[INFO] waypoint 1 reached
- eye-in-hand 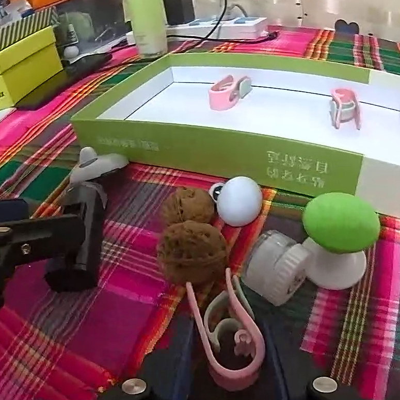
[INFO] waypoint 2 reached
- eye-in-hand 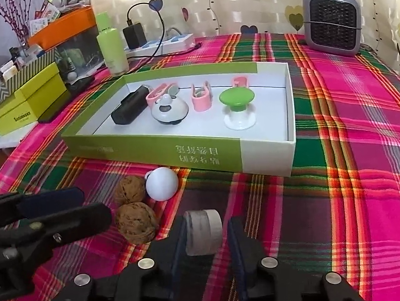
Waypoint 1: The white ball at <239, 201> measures 24 mm across.
